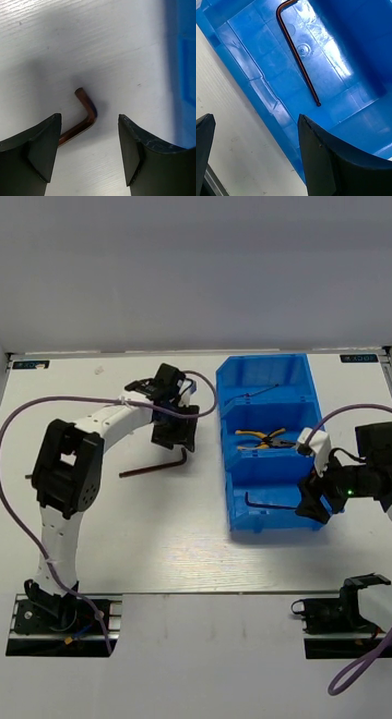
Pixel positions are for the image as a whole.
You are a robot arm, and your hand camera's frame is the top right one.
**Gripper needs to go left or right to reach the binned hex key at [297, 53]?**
right

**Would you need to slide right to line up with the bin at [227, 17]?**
no

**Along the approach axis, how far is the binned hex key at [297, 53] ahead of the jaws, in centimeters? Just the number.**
14.1

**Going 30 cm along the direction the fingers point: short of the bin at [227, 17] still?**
no

